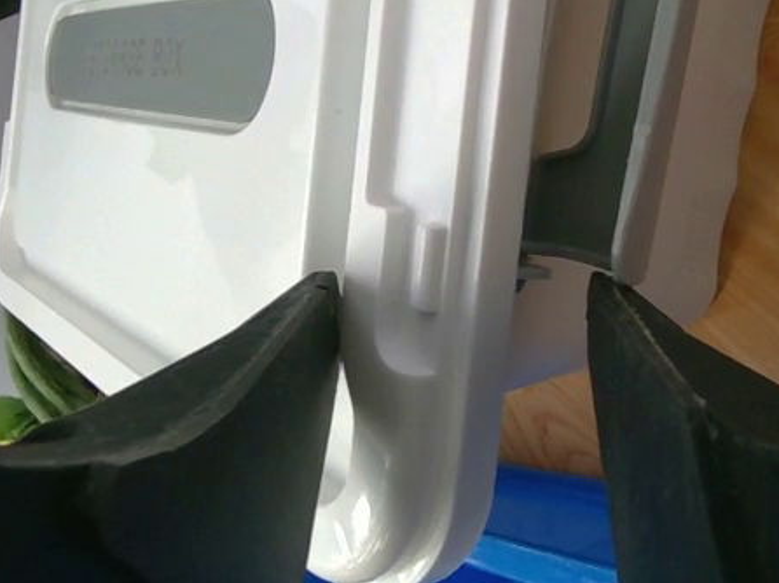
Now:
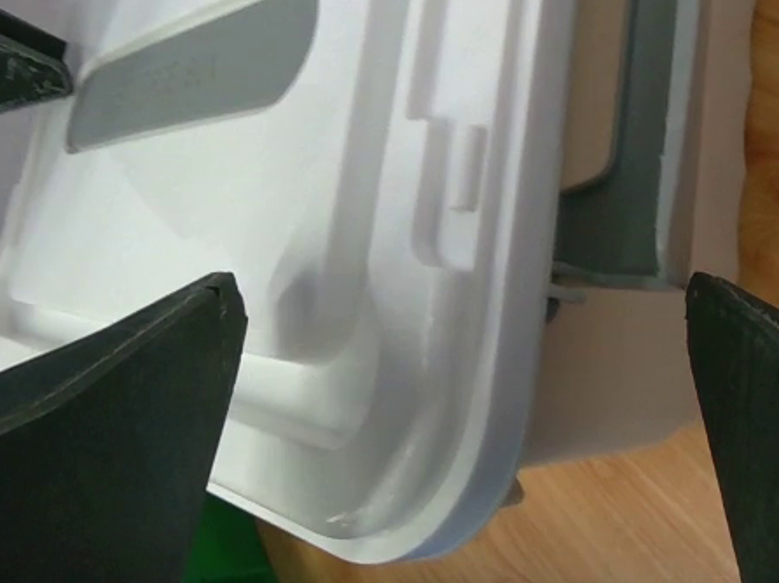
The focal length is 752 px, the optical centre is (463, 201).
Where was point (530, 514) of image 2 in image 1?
hidden
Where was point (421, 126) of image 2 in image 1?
moved
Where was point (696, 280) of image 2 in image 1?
on the gripper
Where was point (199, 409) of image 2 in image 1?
on the gripper
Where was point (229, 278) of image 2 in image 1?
moved
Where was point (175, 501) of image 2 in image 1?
on the gripper
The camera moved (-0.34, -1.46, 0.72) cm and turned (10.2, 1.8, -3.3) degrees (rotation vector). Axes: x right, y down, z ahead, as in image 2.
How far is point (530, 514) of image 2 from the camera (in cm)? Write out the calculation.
Same point in image 1: hidden, so can't triangulate
Estimated depth ≈ 28.6 cm
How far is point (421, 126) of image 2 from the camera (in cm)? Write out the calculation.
Same point in image 1: it moved, so can't triangulate
Estimated depth ≈ 13.4 cm
